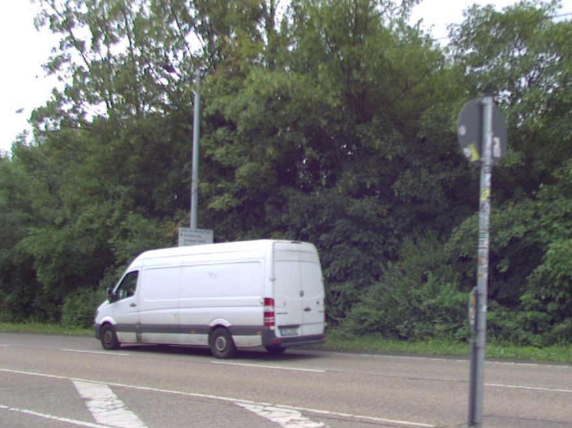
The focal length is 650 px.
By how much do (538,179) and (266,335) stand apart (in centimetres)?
845

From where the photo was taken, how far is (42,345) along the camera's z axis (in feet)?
66.6

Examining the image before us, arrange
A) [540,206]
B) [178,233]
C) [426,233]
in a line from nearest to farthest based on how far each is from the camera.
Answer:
[540,206]
[426,233]
[178,233]

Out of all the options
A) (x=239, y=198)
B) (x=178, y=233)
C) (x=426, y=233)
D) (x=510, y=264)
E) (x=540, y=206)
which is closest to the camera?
(x=540, y=206)

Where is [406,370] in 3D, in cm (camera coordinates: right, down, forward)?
(223, 281, 1177)

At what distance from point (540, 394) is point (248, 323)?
6.69 meters

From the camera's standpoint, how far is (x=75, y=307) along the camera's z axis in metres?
25.3

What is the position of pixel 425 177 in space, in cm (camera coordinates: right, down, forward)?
(375, -94, 1745)

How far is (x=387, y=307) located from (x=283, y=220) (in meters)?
4.50

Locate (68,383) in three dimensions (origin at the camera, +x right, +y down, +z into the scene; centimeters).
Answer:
(-363, 278, 1095)

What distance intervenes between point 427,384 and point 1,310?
87.7 feet

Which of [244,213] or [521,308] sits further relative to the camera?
[244,213]

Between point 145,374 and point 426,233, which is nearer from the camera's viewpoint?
point 145,374

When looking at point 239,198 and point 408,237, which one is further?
point 239,198

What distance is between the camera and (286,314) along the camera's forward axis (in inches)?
513

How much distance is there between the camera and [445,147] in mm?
20269

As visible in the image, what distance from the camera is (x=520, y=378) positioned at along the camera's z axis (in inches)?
403

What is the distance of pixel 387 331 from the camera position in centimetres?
1643

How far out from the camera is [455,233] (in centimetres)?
1863

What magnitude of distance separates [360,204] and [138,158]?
1034 cm

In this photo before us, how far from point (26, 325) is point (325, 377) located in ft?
74.5

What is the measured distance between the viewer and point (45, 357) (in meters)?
15.9

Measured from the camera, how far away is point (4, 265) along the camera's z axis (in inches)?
1079
